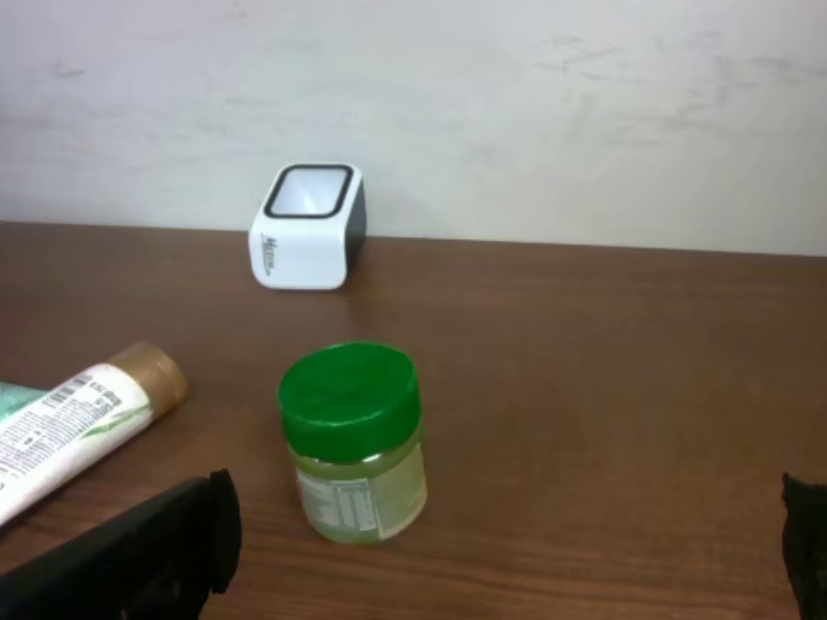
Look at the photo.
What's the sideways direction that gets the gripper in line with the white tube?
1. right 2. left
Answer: 2
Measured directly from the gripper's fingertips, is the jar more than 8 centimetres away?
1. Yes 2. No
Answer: 1
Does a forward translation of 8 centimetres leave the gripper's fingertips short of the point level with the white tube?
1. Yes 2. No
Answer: 1
